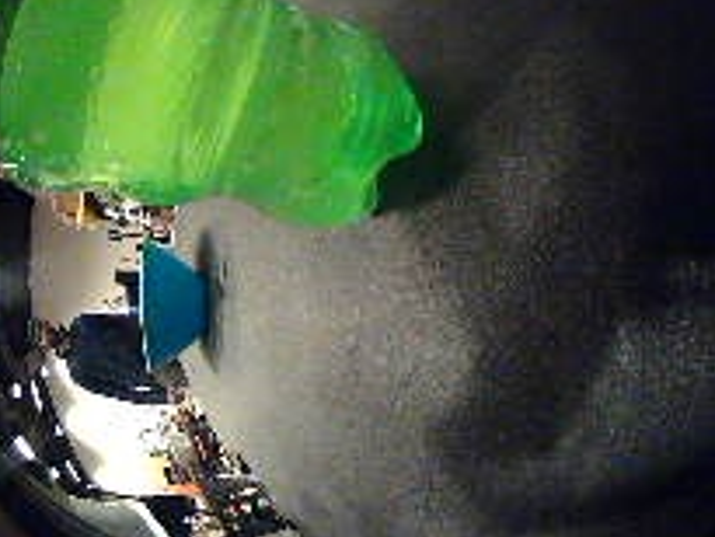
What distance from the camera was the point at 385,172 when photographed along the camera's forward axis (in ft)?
0.328

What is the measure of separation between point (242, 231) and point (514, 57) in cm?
22.2

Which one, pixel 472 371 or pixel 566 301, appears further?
pixel 472 371

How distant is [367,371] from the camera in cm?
11.3

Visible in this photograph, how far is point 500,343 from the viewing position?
0.073 metres

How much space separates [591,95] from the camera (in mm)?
44

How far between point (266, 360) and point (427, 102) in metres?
0.184

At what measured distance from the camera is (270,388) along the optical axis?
18.2cm

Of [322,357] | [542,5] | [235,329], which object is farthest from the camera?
[235,329]

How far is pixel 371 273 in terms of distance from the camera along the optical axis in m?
0.109

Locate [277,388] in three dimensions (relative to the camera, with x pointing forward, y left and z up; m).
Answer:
(0.174, 0.052, -0.081)

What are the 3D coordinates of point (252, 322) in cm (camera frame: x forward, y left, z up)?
(19.9, 7.7, -4.3)

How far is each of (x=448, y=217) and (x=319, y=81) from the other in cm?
5.7

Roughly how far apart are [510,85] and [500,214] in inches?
1.66

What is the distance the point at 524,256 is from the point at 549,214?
0.044 feet

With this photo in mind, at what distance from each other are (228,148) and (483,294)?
0.077 m

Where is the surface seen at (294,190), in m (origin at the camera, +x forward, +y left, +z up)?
(0.069, 0.017, 0.020)

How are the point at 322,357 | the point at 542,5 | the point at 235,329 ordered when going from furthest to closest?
the point at 235,329
the point at 322,357
the point at 542,5

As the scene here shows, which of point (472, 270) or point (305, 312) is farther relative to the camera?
point (305, 312)

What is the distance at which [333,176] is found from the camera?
2.74 inches

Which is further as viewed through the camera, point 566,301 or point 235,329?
point 235,329

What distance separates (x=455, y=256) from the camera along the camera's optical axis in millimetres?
82

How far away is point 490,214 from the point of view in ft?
0.236
